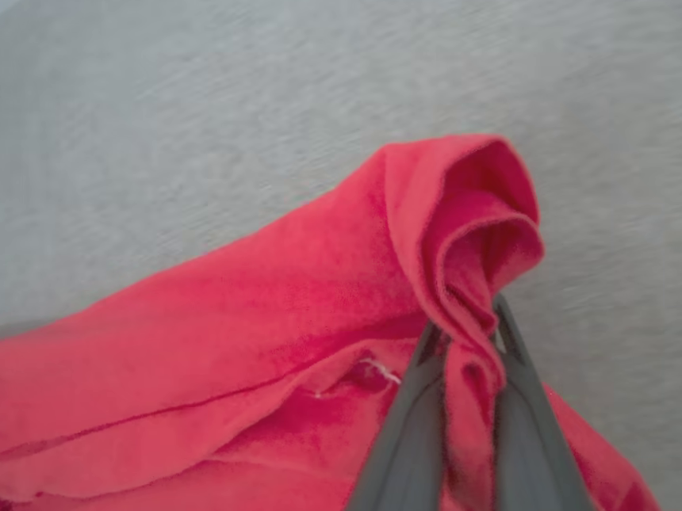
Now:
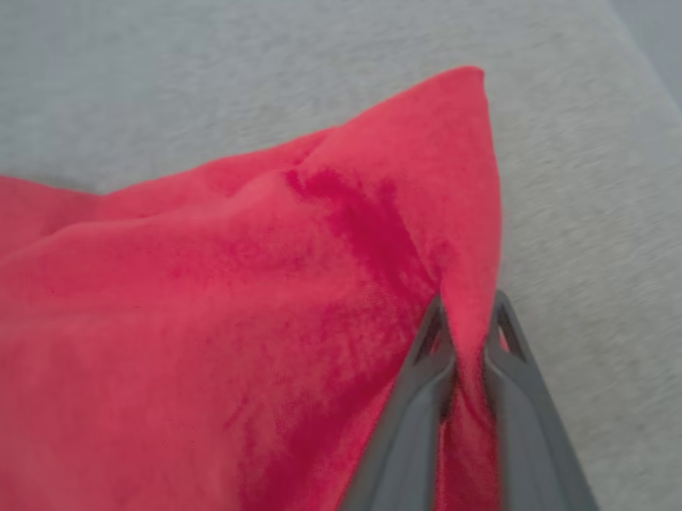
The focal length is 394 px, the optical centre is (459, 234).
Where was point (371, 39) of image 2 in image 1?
out of view
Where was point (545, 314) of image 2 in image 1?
out of view
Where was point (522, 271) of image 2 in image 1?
out of view
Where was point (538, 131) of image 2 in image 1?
out of view
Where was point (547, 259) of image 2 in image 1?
out of view
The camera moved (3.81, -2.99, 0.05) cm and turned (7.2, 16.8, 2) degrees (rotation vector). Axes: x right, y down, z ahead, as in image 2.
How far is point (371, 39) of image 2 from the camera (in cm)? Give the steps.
Match in image 1: out of view, so can't triangulate
Depth ≈ 20.8 cm
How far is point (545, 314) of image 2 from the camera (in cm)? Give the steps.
Match in image 1: out of view, so can't triangulate
Depth ≈ 16.2 cm
